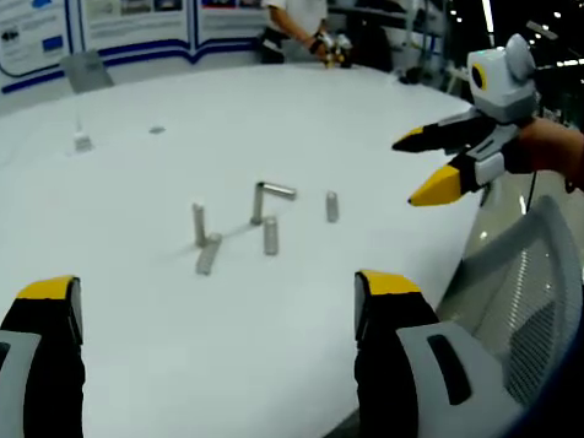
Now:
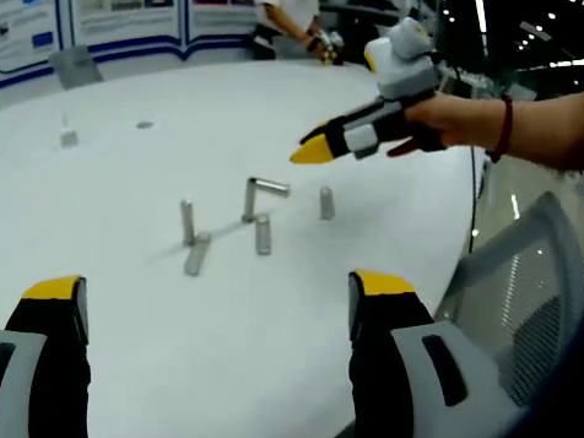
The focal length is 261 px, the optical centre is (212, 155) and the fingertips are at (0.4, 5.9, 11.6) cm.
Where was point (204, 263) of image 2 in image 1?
[214, 263]
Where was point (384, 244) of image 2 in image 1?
[389, 245]
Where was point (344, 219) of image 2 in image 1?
[349, 220]
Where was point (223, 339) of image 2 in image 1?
[232, 334]
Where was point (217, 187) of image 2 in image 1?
[226, 191]
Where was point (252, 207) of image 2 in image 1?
[260, 210]
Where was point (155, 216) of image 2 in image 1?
[167, 219]
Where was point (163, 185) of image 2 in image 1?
[175, 189]
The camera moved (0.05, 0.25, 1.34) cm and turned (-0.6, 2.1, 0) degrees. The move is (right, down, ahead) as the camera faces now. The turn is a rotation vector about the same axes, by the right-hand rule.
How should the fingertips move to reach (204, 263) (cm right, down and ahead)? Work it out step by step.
Same point in image 1: (214, 263)
Lens distortion: small
Without the rotation = (214, 263) rotated by (0.6, -2.1, 0) degrees = (204, 260)
Parallax in y = 260 - 263 = -3 px, too small to triangulate
Estimated depth ≈ 25.3 cm
Right of the camera ≈ -0.9 cm
Down from the camera ≈ 11.1 cm
From the fingertips = (right, down, depth) - fingertips = (-0.9, 11.1, 25.3) - (0.4, 5.9, 11.6) = (-1.3, 5.2, 13.7) cm
Is that point where the fingertips would close? no
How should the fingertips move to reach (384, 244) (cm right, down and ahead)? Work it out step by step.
Same point in image 1: (389, 245)
Lens distortion: too large to triangulate
Estimated depth ≈ 25.3 cm
Right of the camera ≈ 20.9 cm
Down from the camera ≈ 10.8 cm
From the fingertips = (right, down, depth) - fingertips = (20.9, 10.8, 25.3) - (0.4, 5.9, 11.6) = (20.5, 4.9, 13.7) cm
Is that point where the fingertips would close? no
